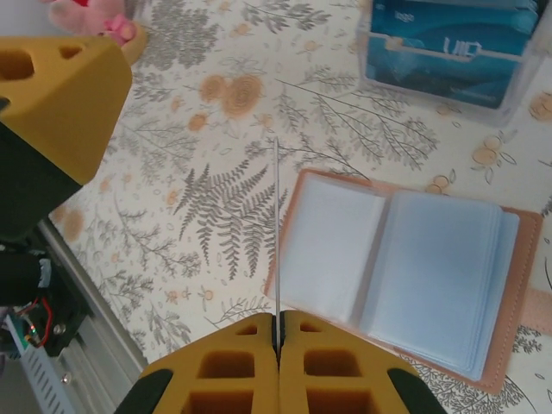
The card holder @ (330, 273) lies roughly 0.15 meters from the fingertips.
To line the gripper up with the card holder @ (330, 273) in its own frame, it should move 0.04 meters right and 0.08 meters down.
